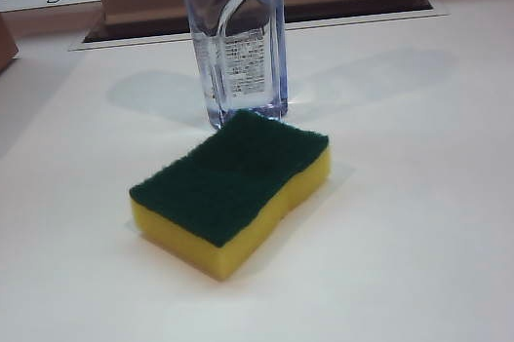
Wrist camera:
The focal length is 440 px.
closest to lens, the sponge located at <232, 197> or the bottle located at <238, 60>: The sponge
